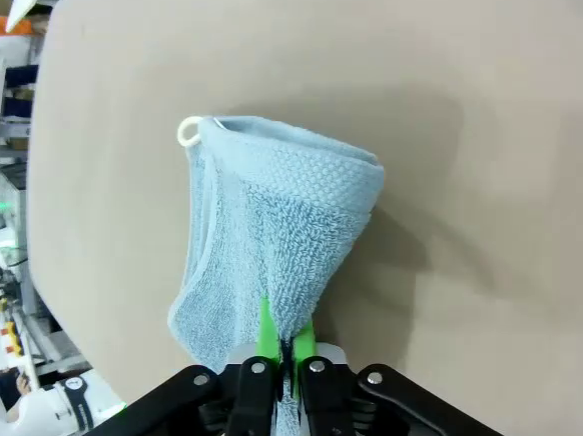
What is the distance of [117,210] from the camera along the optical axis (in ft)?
1.176

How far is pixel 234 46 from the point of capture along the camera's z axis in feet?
0.790

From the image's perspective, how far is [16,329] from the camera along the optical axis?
4.795 feet

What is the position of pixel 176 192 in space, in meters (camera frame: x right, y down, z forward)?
(-0.095, -0.021, 0.292)

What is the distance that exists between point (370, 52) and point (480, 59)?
0.061m

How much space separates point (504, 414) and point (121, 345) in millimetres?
402

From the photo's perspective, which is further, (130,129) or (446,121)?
(130,129)

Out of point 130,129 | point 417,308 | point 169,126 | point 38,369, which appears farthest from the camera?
point 38,369

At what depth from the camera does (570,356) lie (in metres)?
0.132

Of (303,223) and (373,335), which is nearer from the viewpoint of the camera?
(303,223)

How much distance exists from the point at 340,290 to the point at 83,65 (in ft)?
1.480

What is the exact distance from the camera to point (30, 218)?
62.0cm

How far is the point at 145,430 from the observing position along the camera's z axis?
7.6 centimetres

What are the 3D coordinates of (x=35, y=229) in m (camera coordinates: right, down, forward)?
(-0.508, 0.023, 0.595)

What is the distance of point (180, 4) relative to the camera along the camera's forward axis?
276 mm

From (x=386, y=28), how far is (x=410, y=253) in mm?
122

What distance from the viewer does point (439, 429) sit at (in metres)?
0.075

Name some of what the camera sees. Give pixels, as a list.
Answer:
- towel (267, 229)
